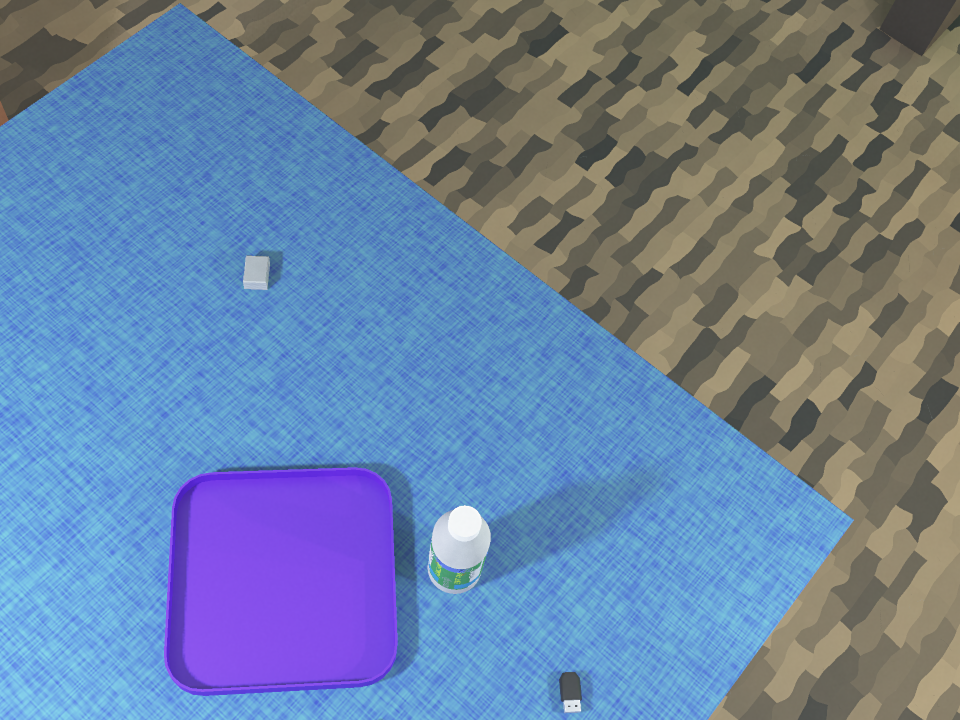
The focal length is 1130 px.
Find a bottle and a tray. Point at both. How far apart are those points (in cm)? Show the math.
Bottle: at (458, 550), depth ~ 105.0 cm
Tray: at (281, 582), depth ~ 113.3 cm
Gap across the image ~ 18.5 cm
Depth gap = 113.3 - 105.0 = 8.3 cm
Total distance = sqrt(gap across the image**2 + depth gap**2) = sqrt(18.5**2 + 8.3**2) = 20.3 cm
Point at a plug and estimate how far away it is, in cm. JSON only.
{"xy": [570, 692], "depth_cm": 110.0}
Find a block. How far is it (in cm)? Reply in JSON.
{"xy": [256, 272], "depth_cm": 128.0}
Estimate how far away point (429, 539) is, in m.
1.171
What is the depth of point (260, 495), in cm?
117.3
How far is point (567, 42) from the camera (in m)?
2.646
